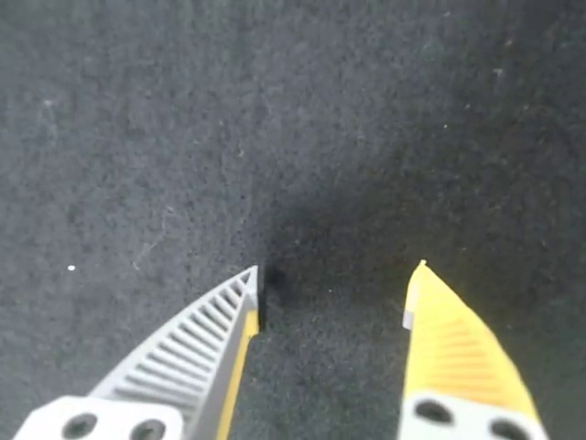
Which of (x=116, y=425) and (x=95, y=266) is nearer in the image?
(x=116, y=425)

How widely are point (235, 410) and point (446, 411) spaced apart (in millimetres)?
81

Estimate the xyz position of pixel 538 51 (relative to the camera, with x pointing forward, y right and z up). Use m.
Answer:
(0.108, 0.064, 0.043)

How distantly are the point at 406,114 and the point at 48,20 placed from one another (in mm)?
98

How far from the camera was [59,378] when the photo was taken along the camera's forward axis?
0.13 m

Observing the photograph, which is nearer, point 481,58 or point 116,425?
point 116,425

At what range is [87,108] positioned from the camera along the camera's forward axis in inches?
4.45

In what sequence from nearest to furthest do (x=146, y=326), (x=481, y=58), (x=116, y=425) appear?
(x=116, y=425), (x=481, y=58), (x=146, y=326)

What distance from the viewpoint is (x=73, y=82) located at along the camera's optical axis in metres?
0.11

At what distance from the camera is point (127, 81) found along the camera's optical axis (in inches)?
4.37

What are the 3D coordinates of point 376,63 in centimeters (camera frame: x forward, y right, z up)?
(10.9, 2.2, 4.1)

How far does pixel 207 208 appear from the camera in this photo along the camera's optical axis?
11.9cm

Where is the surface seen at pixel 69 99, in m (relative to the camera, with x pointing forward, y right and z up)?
(0.113, -0.061, 0.032)

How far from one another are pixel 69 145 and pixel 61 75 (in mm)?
18

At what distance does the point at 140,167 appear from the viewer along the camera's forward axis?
0.382ft

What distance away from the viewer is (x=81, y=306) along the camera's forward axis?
127 millimetres

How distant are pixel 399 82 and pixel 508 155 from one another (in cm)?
3.6

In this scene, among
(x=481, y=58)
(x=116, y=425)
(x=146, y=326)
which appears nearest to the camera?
(x=116, y=425)

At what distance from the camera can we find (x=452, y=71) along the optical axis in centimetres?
10.9

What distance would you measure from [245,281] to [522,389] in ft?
0.22

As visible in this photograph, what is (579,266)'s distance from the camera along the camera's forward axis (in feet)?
0.40

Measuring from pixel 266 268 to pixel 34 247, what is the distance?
69 millimetres

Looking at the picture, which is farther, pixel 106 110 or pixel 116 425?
pixel 106 110
